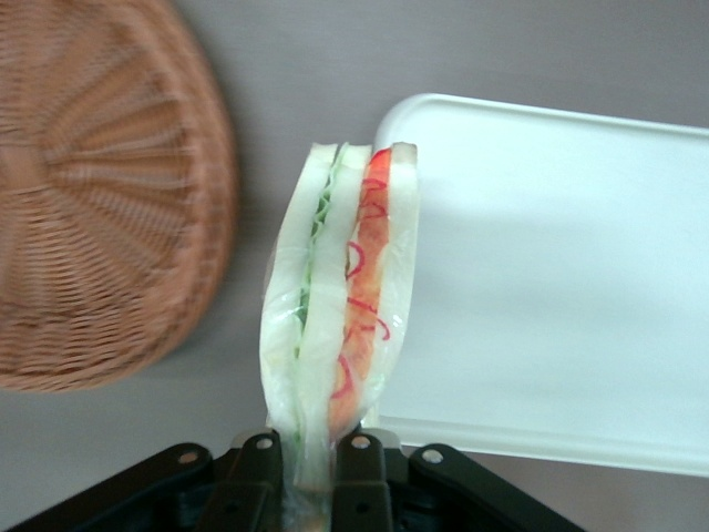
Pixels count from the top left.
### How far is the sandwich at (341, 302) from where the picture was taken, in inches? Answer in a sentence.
The sandwich at (341, 302) lies at roughly 5.4 in from the camera.

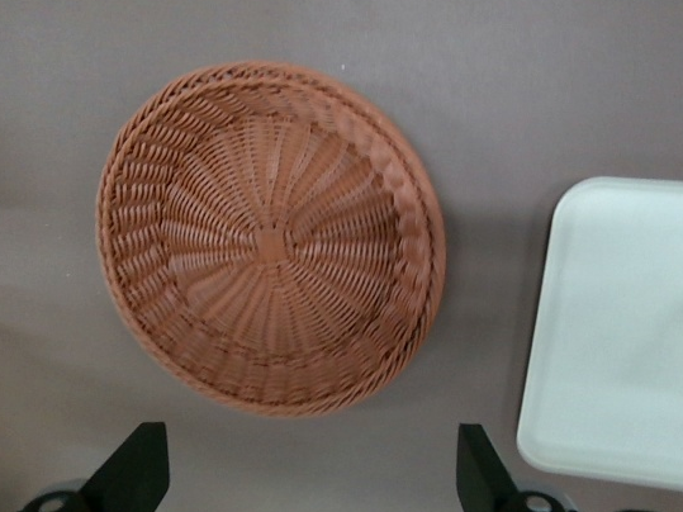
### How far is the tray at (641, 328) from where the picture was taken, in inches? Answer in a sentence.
The tray at (641, 328) lies at roughly 15.8 in from the camera.

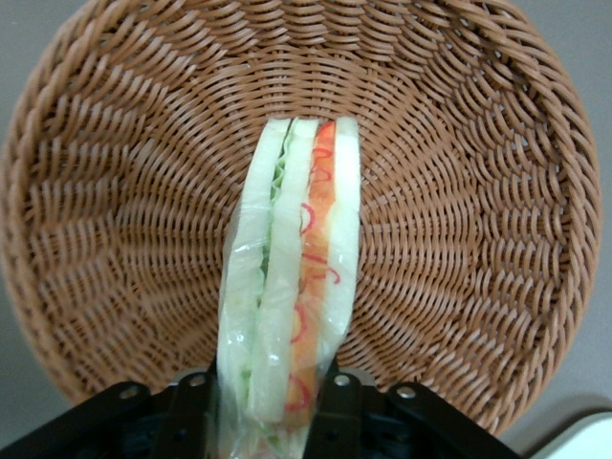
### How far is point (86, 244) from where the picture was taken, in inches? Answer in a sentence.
Point (86, 244) lies at roughly 8.2 in from the camera.

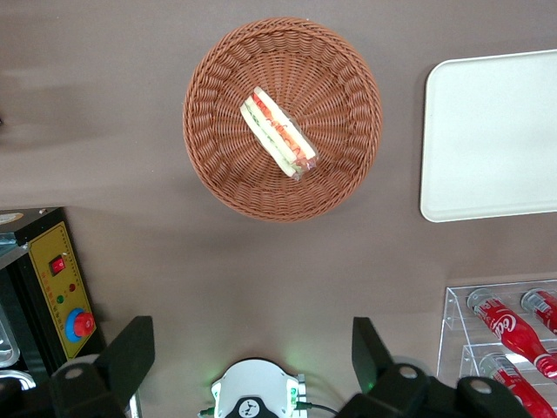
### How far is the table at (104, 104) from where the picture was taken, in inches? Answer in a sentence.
The table at (104, 104) lies at roughly 21.1 in from the camera.

